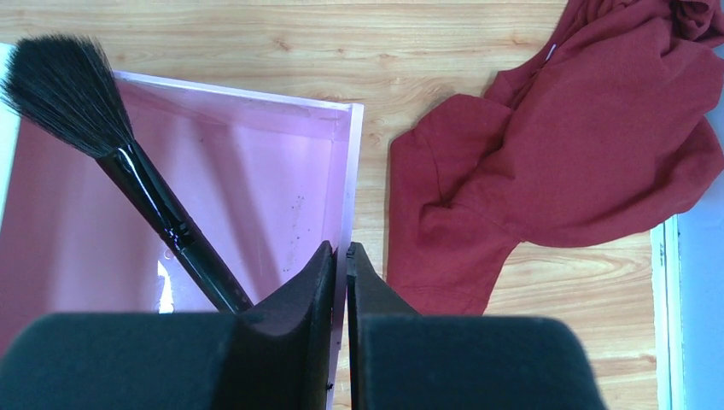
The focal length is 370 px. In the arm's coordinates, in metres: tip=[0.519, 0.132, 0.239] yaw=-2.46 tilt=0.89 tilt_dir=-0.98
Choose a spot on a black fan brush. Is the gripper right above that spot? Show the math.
Black fan brush: pixel (61, 90)
Going straight down, the gripper lands at: (327, 225)
Error right in the picture ≈ -0.092 m
Error up in the picture ≈ 0.054 m
Picture right, in the arm's axes = (cos(yaw), sin(yaw)) = (cos(-2.46), sin(-2.46)) = (-0.777, -0.630)
Picture up, in the arm's axes = (-sin(yaw), cos(yaw)) = (0.630, -0.777)
Move = error right × picture right + error up × picture up = -0.092 × (-0.777, -0.630) + 0.054 × (0.630, -0.777) = (0.106, 0.016) m
Target = tip + move = (0.519, 0.132) + (0.106, 0.016) = (0.625, 0.148) m
Length of the move = √(0.106² + 0.016²) = 0.107 m
Lined up (within 0.02 m)? 0.107 ≥ 0.02, so no
